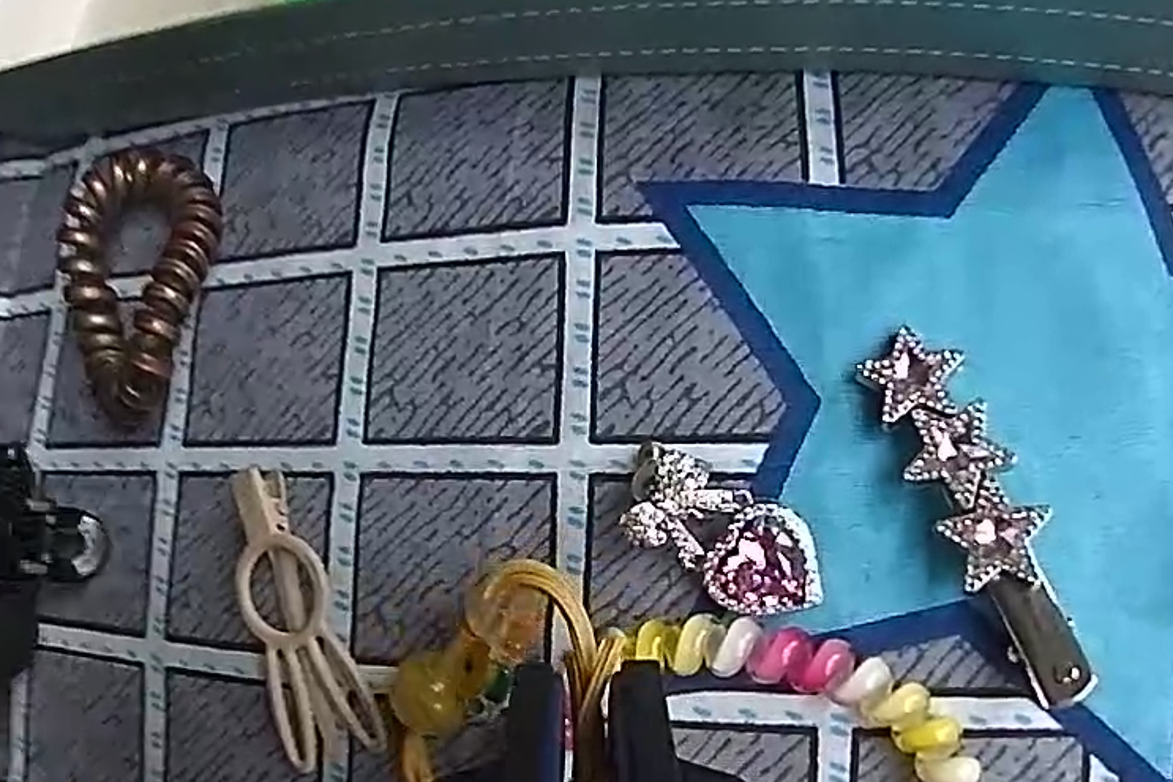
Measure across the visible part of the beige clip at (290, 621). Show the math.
Physical span ~ 5.3 cm
Endpoints: (235, 475), (339, 751)
Span in the image = sqrt((339 - 235)**2 + (751 - 475)**2) = 295 px
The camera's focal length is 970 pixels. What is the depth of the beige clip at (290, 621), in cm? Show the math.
Depth = focal length * physical span / span in the image = 970 * 5.3 / 295 = 17.4 cm
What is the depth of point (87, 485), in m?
0.191
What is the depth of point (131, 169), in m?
0.189
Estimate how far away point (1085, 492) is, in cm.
13.5
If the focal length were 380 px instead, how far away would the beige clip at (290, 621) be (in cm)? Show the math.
Depth = focal length * physical span / span in the image = 380 * 5.3 / 295 = 6.8 cm
